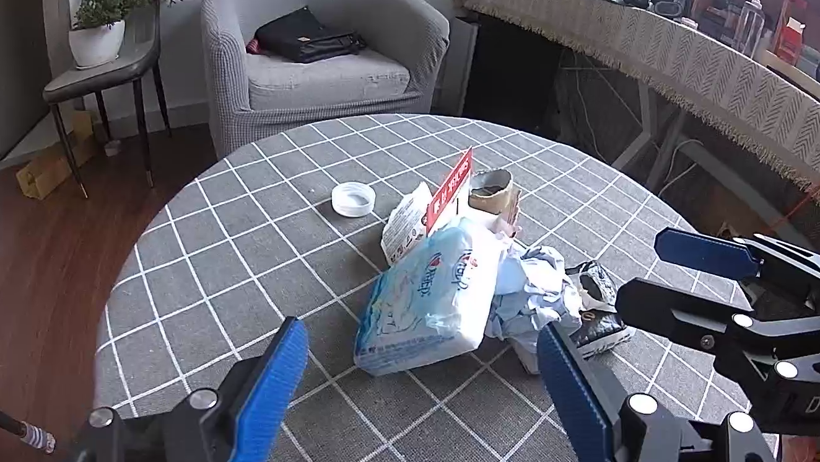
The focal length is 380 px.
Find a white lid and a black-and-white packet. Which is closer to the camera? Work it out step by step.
White lid: pixel (352, 199), depth ≈ 27.6 cm
Black-and-white packet: pixel (600, 304), depth ≈ 19.1 cm
Compare the depths: 19.1 < 27.6
Closer to the camera: black-and-white packet
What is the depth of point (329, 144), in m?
0.342
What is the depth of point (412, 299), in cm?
14.7
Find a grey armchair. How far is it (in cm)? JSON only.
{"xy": [330, 79], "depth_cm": 96.6}
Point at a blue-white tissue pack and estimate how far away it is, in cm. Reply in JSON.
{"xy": [423, 304], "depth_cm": 14.0}
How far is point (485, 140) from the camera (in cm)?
39.1
